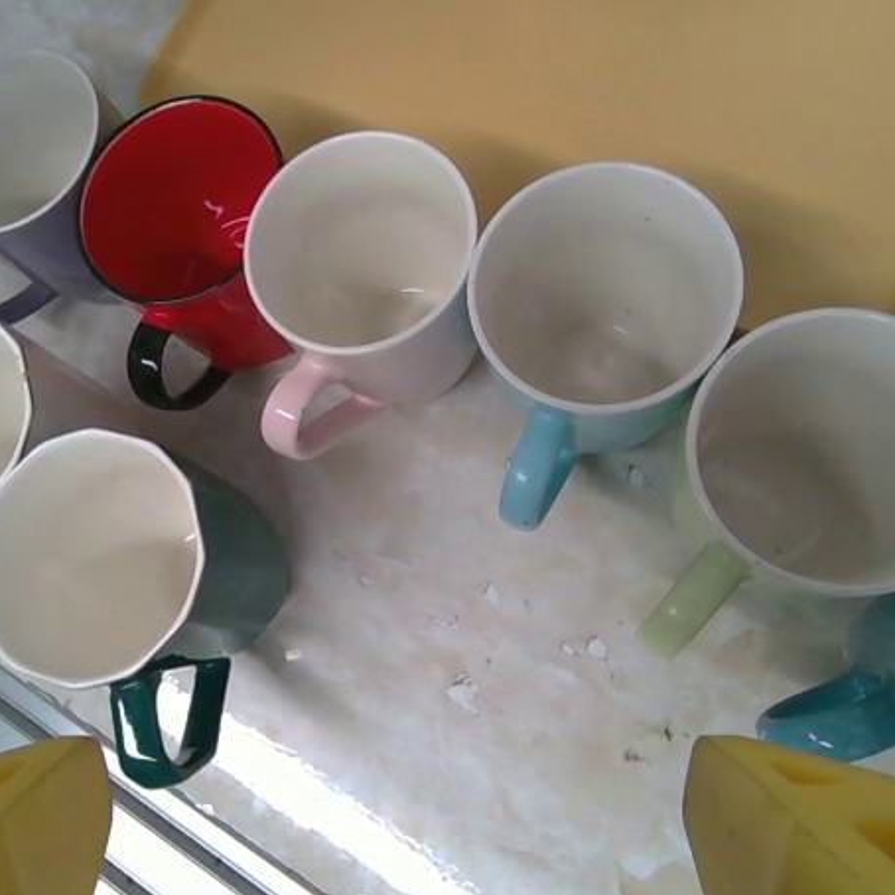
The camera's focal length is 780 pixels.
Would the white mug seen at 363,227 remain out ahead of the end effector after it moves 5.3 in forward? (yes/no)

yes

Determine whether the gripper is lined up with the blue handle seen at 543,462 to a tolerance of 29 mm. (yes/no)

no

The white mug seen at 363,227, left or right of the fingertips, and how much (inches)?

0.4 in left, approximately.

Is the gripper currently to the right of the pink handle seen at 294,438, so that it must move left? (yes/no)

yes

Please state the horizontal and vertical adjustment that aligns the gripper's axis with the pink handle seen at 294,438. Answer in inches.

You'd move 1.3 in left and 1.3 in down.

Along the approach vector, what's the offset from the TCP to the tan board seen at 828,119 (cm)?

29.9 cm along the approach axis.

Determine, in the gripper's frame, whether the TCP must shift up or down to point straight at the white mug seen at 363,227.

For pointing at the white mug seen at 363,227, the required vertical shift in the gripper's own frame is up.

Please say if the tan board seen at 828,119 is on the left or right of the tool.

My answer: right.

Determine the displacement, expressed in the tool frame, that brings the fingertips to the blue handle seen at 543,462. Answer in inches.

The gripper should go 1.8 in right, 1.0 in down and 5.9 in forward.

